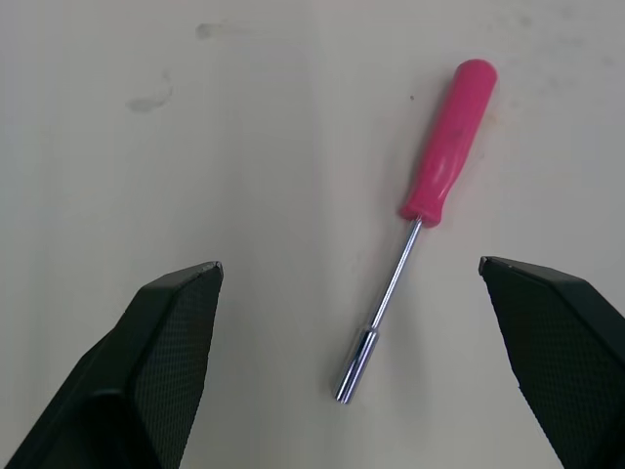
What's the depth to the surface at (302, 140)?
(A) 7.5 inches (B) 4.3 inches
(A) 7.5 inches
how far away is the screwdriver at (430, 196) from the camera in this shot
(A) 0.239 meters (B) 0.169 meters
(B) 0.169 meters
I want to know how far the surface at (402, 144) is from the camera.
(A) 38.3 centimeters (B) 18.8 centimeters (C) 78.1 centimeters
(B) 18.8 centimeters
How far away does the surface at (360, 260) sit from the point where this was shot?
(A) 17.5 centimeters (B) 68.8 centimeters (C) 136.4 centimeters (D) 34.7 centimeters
(A) 17.5 centimeters
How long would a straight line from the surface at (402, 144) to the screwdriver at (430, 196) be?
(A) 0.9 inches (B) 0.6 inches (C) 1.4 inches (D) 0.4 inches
(C) 1.4 inches
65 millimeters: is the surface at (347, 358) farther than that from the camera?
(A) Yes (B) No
(A) Yes
